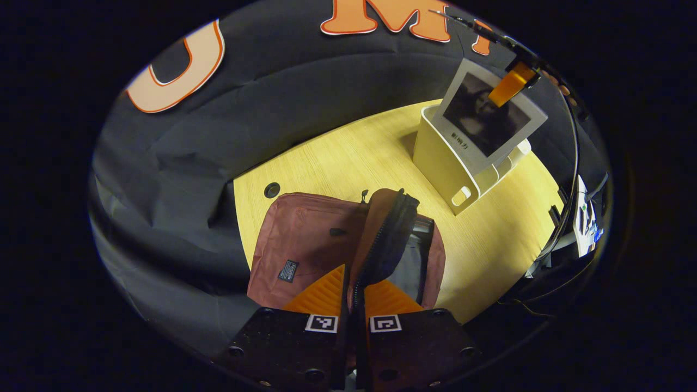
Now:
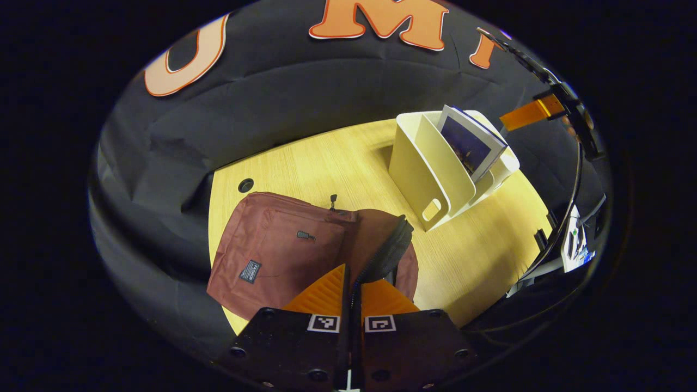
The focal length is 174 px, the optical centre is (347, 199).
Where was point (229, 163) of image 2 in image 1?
[248, 169]
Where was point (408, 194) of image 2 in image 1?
[435, 181]
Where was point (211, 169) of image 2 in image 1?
[229, 178]
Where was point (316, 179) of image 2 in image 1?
[344, 175]
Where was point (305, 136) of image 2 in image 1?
[323, 133]
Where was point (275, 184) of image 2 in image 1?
[303, 184]
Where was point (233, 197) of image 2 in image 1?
[260, 203]
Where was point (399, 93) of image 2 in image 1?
[410, 82]
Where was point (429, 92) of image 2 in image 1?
[439, 80]
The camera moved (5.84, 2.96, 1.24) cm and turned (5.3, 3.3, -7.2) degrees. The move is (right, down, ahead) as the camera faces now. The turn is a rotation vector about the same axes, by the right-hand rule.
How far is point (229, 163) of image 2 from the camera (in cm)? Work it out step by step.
Match in image 1: (248, 169)
Lens distortion: too large to triangulate
Depth by eye ~ 50.1 cm
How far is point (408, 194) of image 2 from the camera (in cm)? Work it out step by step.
Match in image 1: (435, 181)
Lens distortion: too large to triangulate
Depth by eye ~ 41.2 cm
